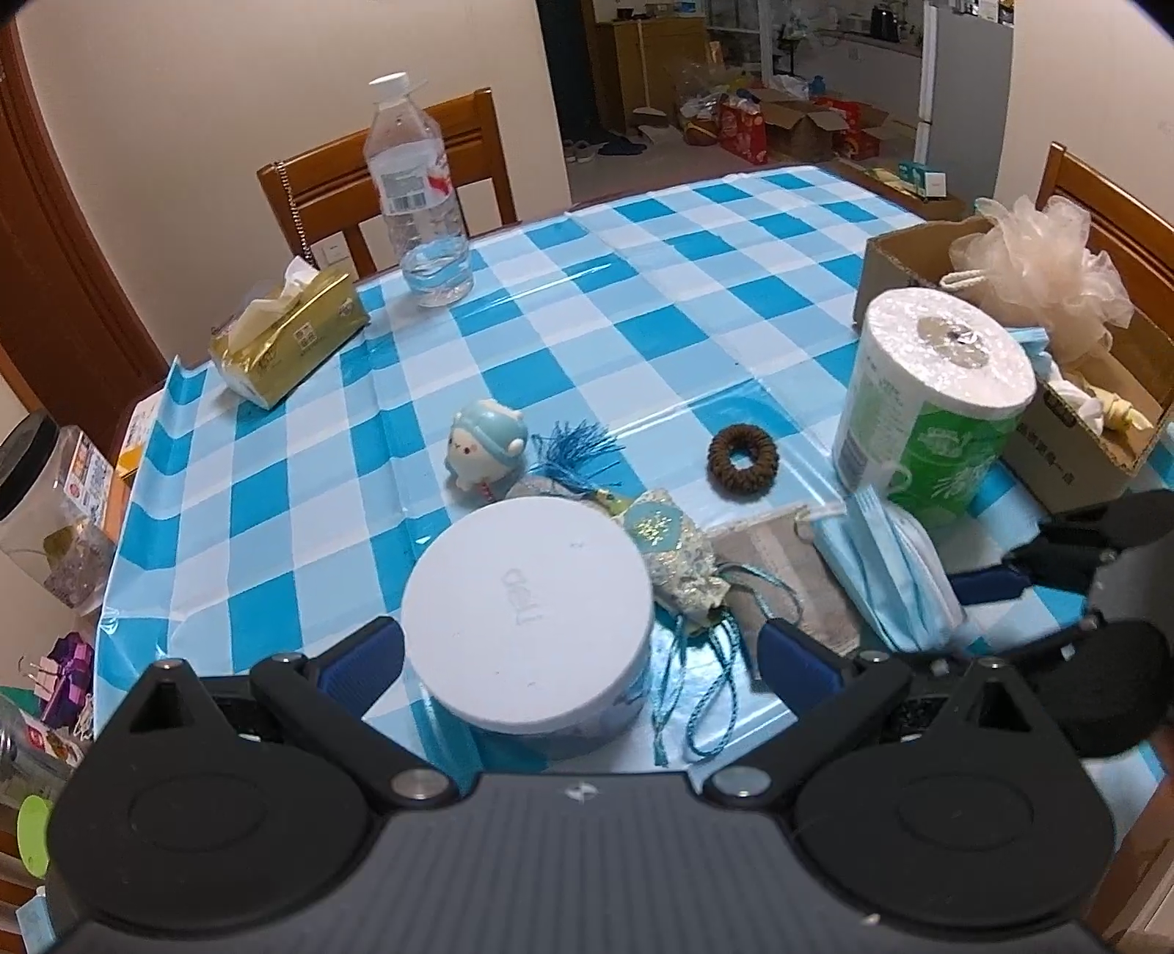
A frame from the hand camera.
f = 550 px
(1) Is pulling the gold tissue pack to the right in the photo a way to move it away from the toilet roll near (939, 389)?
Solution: no
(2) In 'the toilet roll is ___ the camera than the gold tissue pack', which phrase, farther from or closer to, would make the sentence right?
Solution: closer to
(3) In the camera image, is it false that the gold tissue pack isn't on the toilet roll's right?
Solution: no
